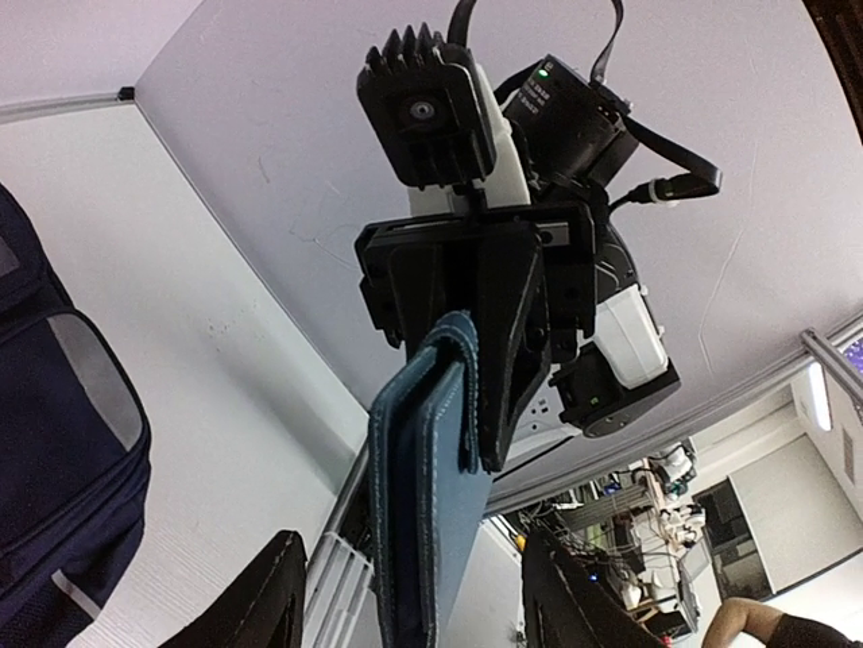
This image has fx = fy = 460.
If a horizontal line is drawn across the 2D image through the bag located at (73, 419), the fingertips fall below it.
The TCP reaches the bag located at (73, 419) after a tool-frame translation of 23.4 cm left, 8.0 cm down and 12.7 cm forward.
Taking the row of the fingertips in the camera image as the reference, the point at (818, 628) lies below it.
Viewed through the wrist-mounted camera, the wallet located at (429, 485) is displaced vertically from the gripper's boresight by 2.0 cm up.
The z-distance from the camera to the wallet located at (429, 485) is 8.5 cm.
